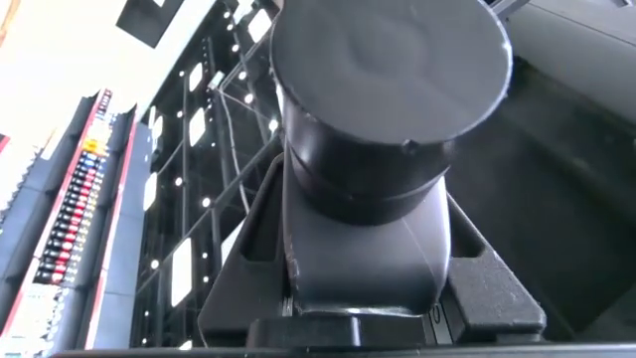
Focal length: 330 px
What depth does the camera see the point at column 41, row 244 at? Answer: 2.76 metres
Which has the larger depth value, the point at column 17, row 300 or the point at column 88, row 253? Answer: the point at column 88, row 253
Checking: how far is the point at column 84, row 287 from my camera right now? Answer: 2.92 metres
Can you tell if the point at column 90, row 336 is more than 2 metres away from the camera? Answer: yes
